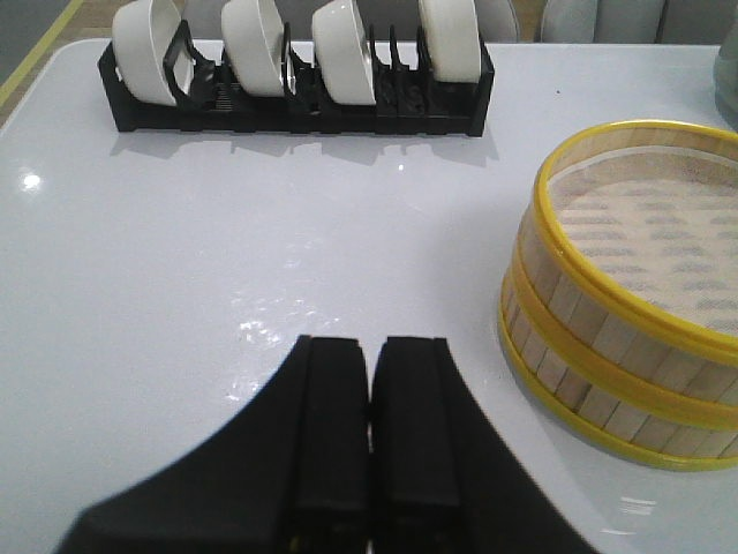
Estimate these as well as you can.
(1) How far away does the spot at pixel column 684, row 223 sit from the point where this was shot? No need to be exact.
Solution: roughly 413 mm
(2) How far away does the spot at pixel column 156, row 426 sit from the point where this was shot? No need to be exact.
Solution: roughly 379 mm
(3) How far away does the spot at pixel column 394, row 343 sit from the point where this was shot? No need to be exact.
Solution: roughly 113 mm
(4) How far away does the spot at pixel column 587, row 361 sit from the point where this was shot? No need to be exact.
Solution: roughly 347 mm
(5) How far away does the spot at pixel column 239, row 202 sit from the point where this was shot? No need to be exact.
Solution: roughly 542 mm
(6) How far away does the spot at pixel column 672, row 306 sit from the point where this was shot? No need to be exact.
Solution: roughly 355 mm
